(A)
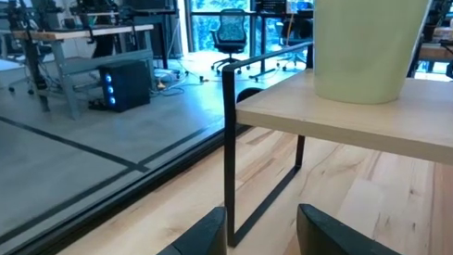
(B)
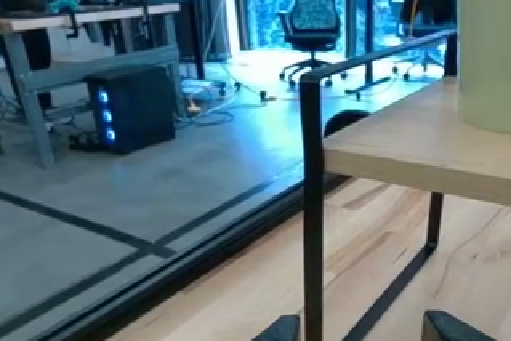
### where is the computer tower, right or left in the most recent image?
Left.

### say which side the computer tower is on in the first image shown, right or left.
Left.

